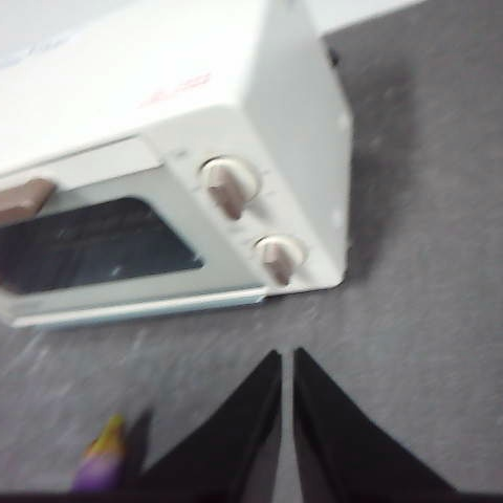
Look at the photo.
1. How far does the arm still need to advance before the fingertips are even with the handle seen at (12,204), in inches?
about 7.1 inches
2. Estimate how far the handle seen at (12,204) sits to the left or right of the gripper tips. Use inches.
6.6 inches to the left
